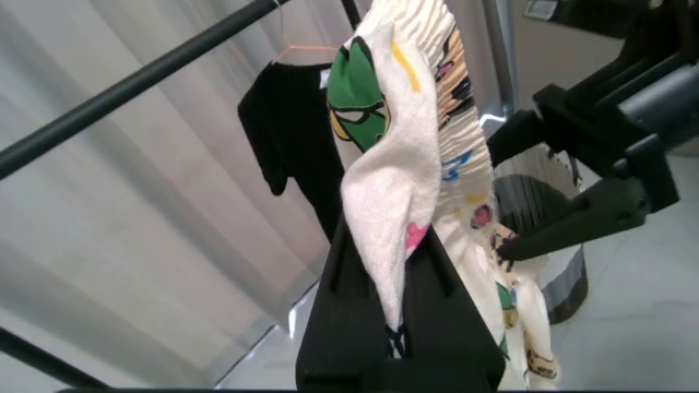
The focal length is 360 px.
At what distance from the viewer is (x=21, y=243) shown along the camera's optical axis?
88.4 cm

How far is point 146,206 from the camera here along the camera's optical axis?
1.06 metres

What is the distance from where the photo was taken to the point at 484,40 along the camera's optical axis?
1.65m

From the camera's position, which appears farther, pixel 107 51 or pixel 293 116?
pixel 107 51

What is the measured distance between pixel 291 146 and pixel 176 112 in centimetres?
52.1

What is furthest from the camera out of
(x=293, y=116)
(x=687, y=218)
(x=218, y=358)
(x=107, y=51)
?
(x=218, y=358)

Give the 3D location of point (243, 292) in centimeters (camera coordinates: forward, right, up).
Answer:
(136.1, -39.6, -36.1)

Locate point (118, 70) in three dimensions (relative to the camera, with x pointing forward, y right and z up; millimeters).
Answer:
(889, -576, 323)

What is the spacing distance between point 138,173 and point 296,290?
0.83 m

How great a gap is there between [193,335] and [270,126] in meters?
0.96

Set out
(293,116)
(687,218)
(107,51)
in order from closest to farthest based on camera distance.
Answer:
1. (293,116)
2. (107,51)
3. (687,218)

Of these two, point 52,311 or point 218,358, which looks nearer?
point 52,311

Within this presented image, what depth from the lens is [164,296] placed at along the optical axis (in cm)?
117.5

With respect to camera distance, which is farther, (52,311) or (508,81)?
(508,81)

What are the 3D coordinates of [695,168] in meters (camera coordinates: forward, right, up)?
(1.270, 1.262, 0.106)

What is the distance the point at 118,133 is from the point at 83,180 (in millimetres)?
153

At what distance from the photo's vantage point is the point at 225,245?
1.29m

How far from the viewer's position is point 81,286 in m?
1.00

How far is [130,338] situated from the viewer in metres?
1.13

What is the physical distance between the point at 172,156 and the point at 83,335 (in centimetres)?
58.4

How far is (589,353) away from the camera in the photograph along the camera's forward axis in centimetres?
100.9

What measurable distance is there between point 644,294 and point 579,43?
954 mm

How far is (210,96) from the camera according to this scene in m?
1.09
